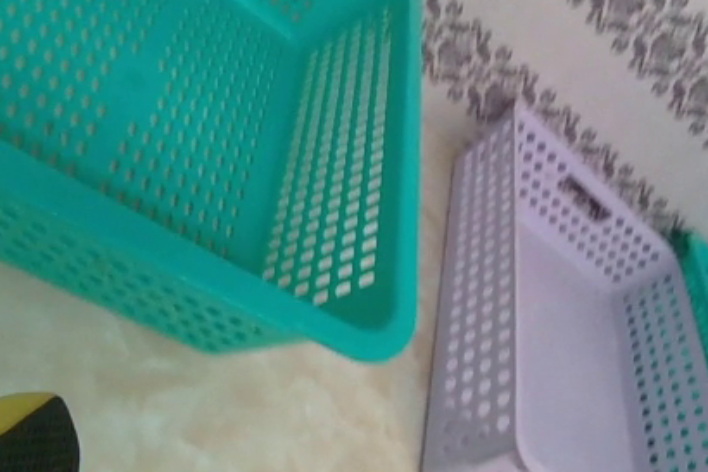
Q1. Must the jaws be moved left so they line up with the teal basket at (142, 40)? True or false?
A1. true

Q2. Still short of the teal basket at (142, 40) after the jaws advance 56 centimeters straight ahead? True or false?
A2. false

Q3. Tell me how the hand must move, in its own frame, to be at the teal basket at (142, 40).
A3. 16.4 centimeters to the left, then 3.1 centimeters down, then 34.0 centimeters forward

